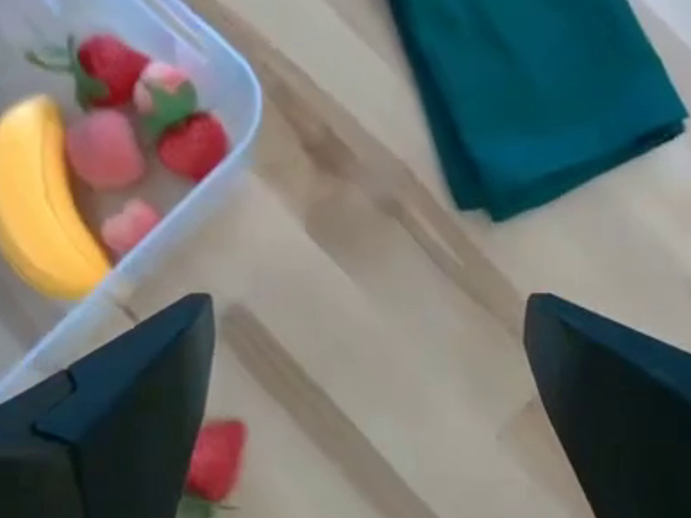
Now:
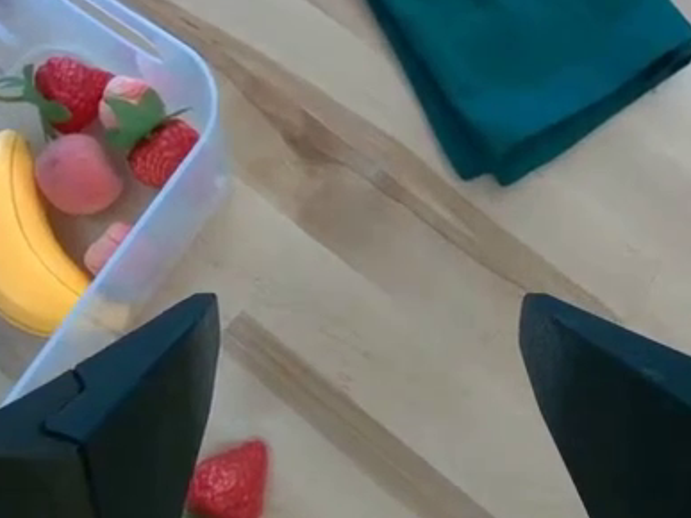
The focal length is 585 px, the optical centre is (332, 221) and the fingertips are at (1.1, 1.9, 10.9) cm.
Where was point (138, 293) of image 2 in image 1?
[148, 269]
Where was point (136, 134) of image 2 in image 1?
[167, 121]
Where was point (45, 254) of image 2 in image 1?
[65, 219]
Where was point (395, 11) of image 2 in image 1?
[422, 45]
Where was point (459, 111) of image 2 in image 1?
[467, 147]
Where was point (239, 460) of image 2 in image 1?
[219, 437]
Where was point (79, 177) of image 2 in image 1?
[108, 154]
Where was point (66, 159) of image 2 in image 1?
[99, 136]
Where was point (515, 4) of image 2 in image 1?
[530, 56]
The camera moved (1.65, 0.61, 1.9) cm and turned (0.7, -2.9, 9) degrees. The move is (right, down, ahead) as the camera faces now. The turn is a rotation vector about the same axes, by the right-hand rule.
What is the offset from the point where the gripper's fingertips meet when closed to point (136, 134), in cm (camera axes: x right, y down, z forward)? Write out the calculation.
In image 1: (167, 121)
Lens distortion: small
Corrected for the turn = (167, 121) rotated by (-0.7, 2.9, -9) degrees = (186, 154)
Parallax in x = 186 − 136 = 50 px
Pixels from centre = 186 − 332 = -146 px
Depth = (focal length × move right − pixels from centre × move ahead) / parallax = (585 × 1.65 − (-146) × 1.9) / 50 = (965.25 − (-277.4)) / 50 = 1242.65 / 50 = 24.9 cm
Right of the camera = (x − centre x) × depth / focal length = (136 − 332) × 24.9 / 585 = -8.3 cm
Down from the camera = (y − centre y) × depth / focal length = (134 − 221) × 24.9 / 585 = -3.7 cm
Offset = (right, down, depth) − fingertips = (-8.3, -3.7, 24.9) − (1.1, 1.9, 10.9) = (-9.4, -5.6, 14.0) cm
Is that point where the fingertips would close? no
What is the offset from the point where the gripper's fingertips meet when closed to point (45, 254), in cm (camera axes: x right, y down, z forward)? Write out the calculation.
In image 1: (65, 219)
Lens distortion: small
Corrected for the turn = (65, 219) rotated by (-0.7, 2.9, -9) degrees = (103, 265)
Parallax in x = 103 − 45 = 58 px
Pixels from centre = 103 − 332 = -229 px
Depth = (focal length × move right − pixels from centre × move ahead) / parallax = (585 × 1.65 − (-229) × 1.9) / 58 = (965.25 − (-435.1)) / 58 = 1400.35 / 58 = 24.1 cm
Right of the camera = (x − centre x) × depth / focal length = (45 − 332) × 24.1 / 585 = -11.8 cm
Down from the camera = (y − centre y) × depth / focal length = (254 − 221) × 24.1 / 585 = 1.4 cm
Offset = (right, down, depth) − fingertips = (-11.8, 1.4, 24.1) − (1.1, 1.9, 10.9) = (-12.9, -0.5, 13.2) cm
Is that point where the fingertips would close? no
